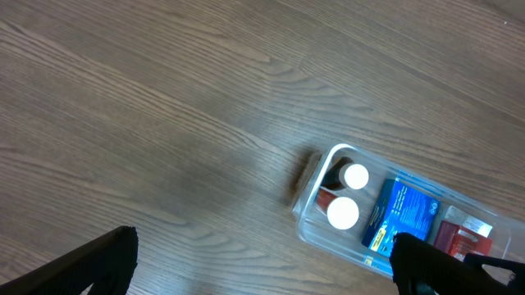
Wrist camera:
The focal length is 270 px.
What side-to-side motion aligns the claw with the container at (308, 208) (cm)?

Right 5.4 cm

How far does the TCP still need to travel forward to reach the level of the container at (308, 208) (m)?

About 0.186 m

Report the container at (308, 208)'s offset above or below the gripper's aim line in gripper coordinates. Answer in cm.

Down 13.5 cm

